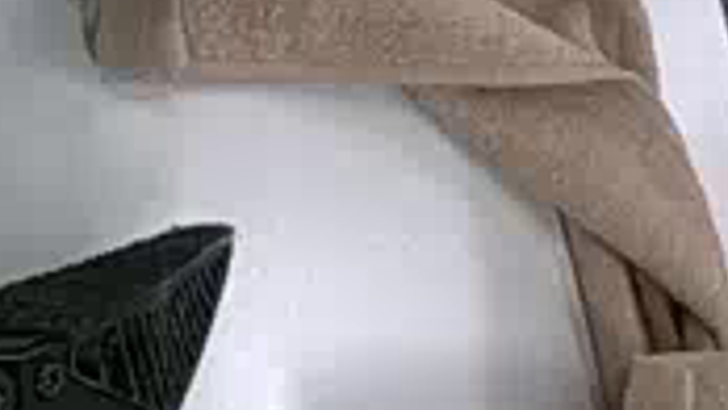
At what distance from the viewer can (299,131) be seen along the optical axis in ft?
0.892

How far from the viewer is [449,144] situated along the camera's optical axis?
322 millimetres

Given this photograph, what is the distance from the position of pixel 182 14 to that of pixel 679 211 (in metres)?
0.232

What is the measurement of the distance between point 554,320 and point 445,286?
6.9 cm

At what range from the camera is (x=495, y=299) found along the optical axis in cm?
33.3

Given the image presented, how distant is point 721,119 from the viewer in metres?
0.552

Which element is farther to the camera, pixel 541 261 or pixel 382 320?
pixel 541 261

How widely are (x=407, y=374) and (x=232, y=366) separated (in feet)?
0.222

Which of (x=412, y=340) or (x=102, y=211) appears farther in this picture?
(x=412, y=340)

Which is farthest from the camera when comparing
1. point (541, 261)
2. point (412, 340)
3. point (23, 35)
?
point (541, 261)

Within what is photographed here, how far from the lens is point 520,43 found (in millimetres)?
293

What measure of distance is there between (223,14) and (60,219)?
0.212 ft

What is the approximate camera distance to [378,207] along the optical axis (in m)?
0.293

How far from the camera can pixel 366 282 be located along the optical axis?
28.5 cm

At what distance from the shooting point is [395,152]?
0.301 meters

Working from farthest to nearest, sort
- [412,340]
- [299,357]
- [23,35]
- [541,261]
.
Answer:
[541,261], [412,340], [299,357], [23,35]

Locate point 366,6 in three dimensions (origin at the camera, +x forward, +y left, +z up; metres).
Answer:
(0.260, -0.001, 0.057)

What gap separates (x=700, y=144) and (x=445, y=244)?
0.275m

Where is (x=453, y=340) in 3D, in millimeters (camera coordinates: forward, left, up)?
(313, -31, -46)

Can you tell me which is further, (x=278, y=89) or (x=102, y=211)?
(x=278, y=89)

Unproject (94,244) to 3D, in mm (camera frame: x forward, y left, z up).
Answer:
(224, 59, -8)

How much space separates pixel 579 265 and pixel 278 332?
15.8 centimetres

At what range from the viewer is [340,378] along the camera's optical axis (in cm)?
27.3
